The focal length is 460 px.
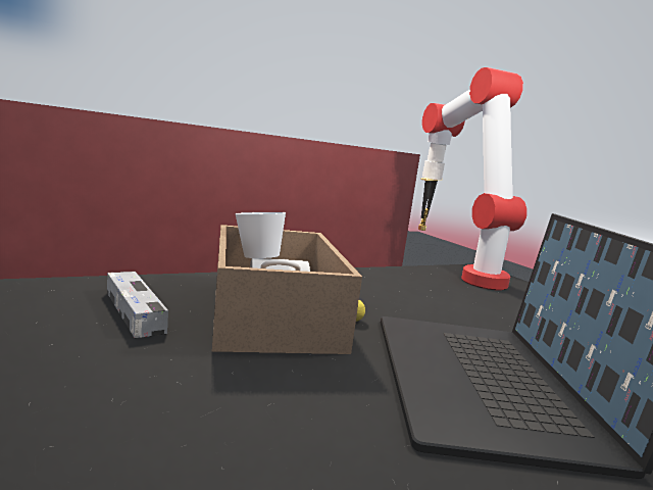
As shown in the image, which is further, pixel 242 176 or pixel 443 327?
pixel 242 176

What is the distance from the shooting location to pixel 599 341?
0.580 meters

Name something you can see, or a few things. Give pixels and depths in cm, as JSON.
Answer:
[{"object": "laptop", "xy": [545, 368], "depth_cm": 68.4}, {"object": "box", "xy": [137, 304], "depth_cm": 66.3}, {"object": "cup", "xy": [260, 233], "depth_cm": 79.8}]

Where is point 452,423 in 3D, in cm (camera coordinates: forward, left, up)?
(50.9, -14.0, -19.8)

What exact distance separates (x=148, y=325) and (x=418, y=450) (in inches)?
15.77

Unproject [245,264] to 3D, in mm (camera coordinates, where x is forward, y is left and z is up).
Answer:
(909, 161, -40)

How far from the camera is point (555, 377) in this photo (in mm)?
657

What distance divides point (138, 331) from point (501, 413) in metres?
0.486

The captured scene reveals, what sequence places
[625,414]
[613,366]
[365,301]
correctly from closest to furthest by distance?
[625,414], [613,366], [365,301]

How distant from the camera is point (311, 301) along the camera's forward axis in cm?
64.3

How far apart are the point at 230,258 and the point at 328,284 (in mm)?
322

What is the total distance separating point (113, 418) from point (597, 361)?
568mm

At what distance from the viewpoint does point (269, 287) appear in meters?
0.626

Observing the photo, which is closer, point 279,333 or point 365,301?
point 279,333

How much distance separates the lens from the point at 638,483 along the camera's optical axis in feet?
1.525

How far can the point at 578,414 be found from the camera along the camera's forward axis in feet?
1.838

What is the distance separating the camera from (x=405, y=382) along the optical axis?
58.7 centimetres

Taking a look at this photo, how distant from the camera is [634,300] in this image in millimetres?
536
